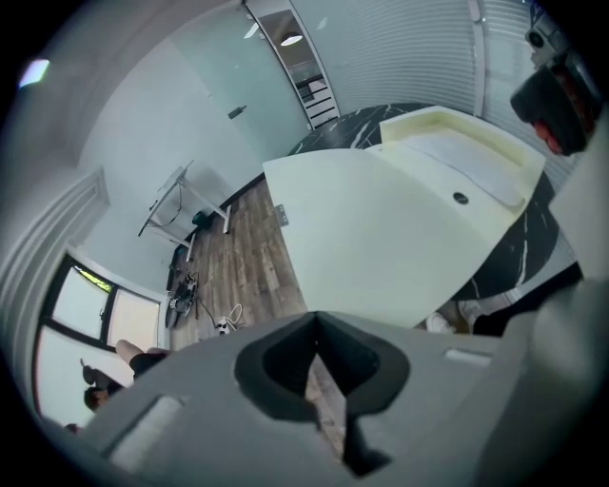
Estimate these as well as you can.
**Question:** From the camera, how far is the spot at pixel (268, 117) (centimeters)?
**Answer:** ~139.8 centimeters

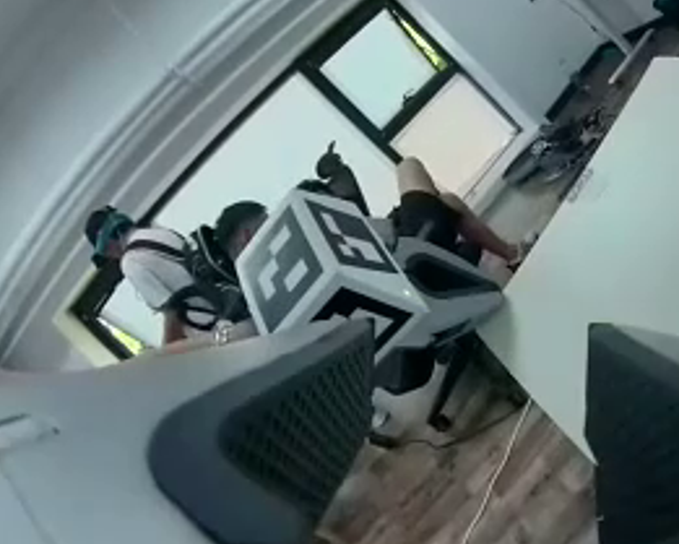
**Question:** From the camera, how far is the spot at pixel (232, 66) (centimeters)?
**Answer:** ~250.3 centimeters

